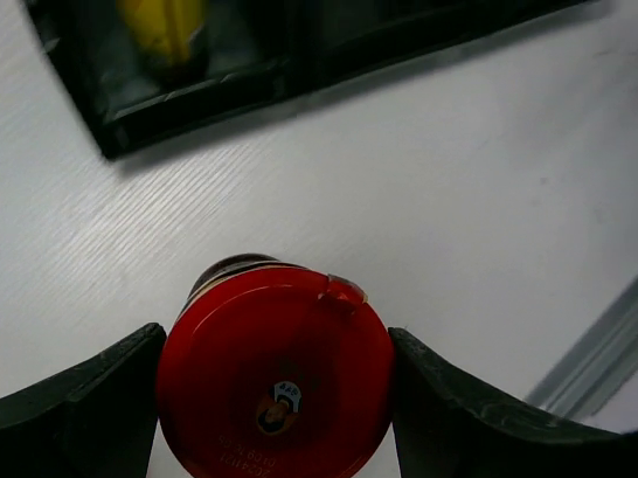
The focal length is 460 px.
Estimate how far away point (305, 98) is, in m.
0.292
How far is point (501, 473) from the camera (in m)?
0.065
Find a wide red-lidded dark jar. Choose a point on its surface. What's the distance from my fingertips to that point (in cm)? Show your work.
Where the fingertips would meet: pixel (277, 336), depth ≈ 14.9 cm
Wide red-lidded dark jar: pixel (275, 368), depth ≈ 11.8 cm
Forward = object depth - fingertip depth = 11.8 - 14.9 = -3.1 cm
Right of the fingertips ≈ 0.1 cm
Down from the fingertips ≈ 0.5 cm
Straight-line distance = sqrt(forward^2 + right^2 + down^2) = sqrt((-3.1)^2 + 0.1^2 + 0.5^2) = 3.1 cm
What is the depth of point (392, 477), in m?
0.317
